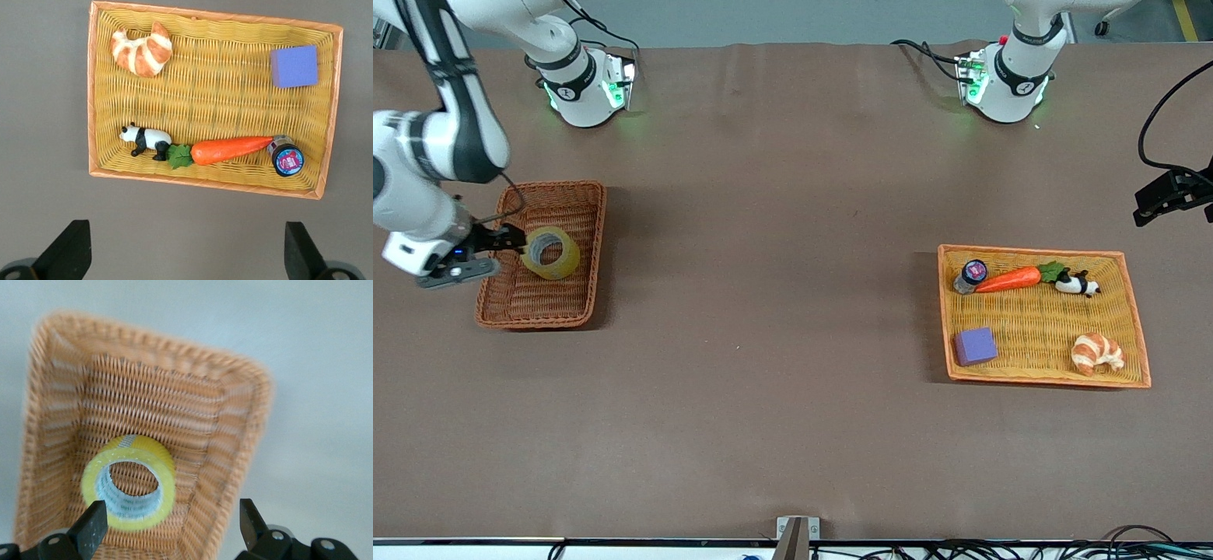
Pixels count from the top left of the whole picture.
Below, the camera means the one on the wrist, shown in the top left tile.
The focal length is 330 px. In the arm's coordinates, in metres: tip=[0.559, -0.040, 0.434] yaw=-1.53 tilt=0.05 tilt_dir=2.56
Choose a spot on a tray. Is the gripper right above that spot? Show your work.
Tray: at (215, 95)
Spot straight below the gripper: (209, 120)
Error right in the image ≈ 0.011 m
Error up in the image ≈ 0.045 m
Image right, in the arm's axes = (cos(yaw), sin(yaw)) = (cos(-1.53), sin(-1.53)) = (0.041, -0.999)
Image up, in the arm's axes = (-sin(yaw), cos(yaw)) = (0.999, 0.041)
Move = error right × image right + error up × image up = 0.011 × (0.041, -0.999) + 0.045 × (0.999, 0.041) = (0.045, -0.009) m
New position = tip + move = (0.559, -0.040) + (0.045, -0.009) = (0.604, -0.049) m
Length of the move = √(0.045² + (-0.009)²) = 0.046 m
Lined up (within 0.02 m)? 0.046 ≥ 0.02, so no
